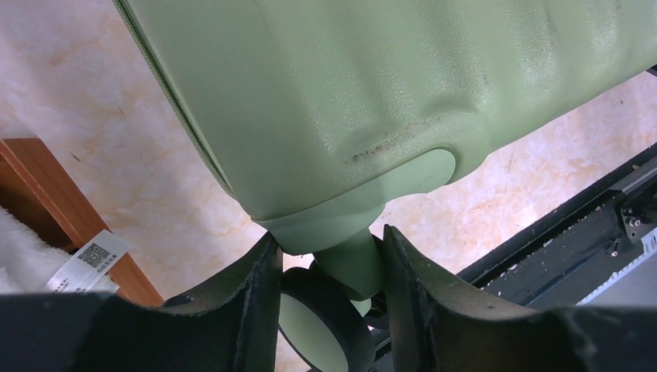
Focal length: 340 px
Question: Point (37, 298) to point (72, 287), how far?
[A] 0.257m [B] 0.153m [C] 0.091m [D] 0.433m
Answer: [A]

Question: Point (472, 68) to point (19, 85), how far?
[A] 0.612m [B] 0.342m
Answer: [B]

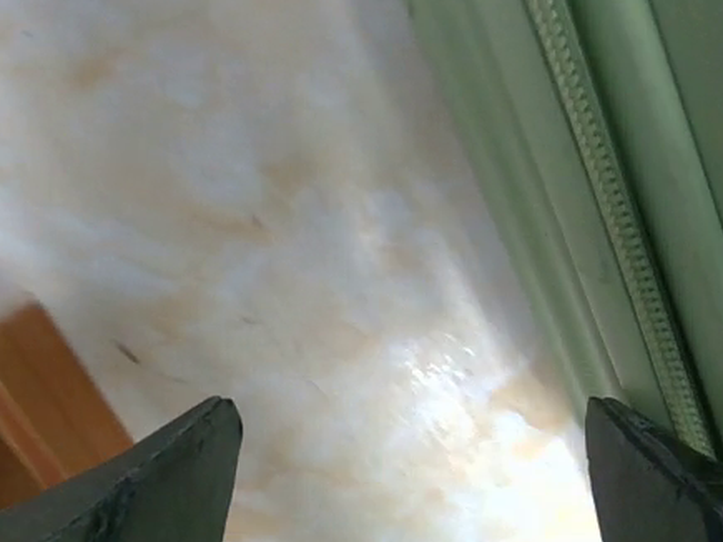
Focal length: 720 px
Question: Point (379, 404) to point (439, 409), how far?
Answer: 0.020m

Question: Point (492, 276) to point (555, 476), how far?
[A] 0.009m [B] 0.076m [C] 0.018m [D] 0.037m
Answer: [B]

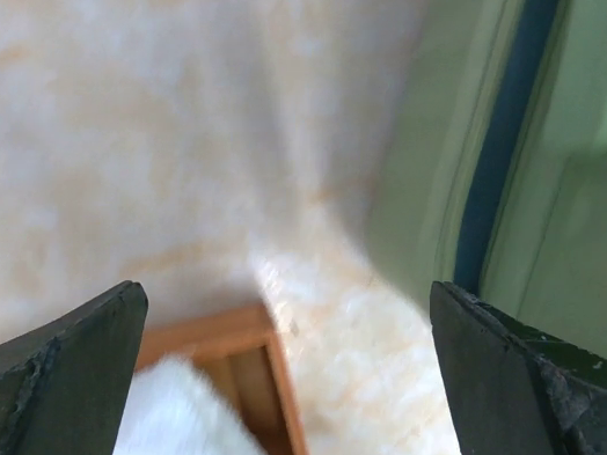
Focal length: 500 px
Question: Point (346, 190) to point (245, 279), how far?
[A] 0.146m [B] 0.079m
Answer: [B]

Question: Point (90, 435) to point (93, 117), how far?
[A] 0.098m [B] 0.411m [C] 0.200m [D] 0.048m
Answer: [C]

